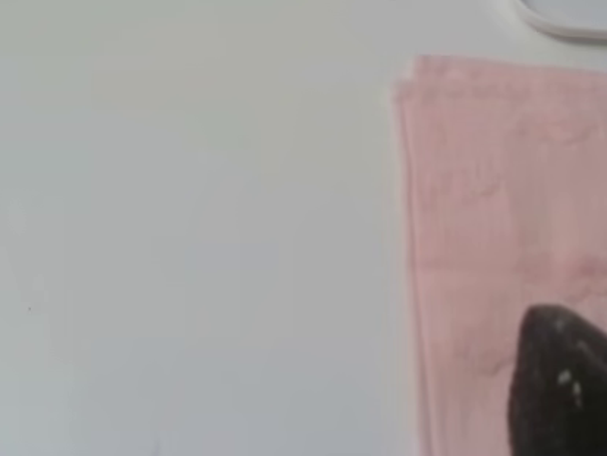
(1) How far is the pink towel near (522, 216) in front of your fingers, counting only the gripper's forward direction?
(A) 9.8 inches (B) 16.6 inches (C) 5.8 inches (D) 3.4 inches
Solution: A
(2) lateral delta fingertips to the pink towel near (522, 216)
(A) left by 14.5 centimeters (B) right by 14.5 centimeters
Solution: B
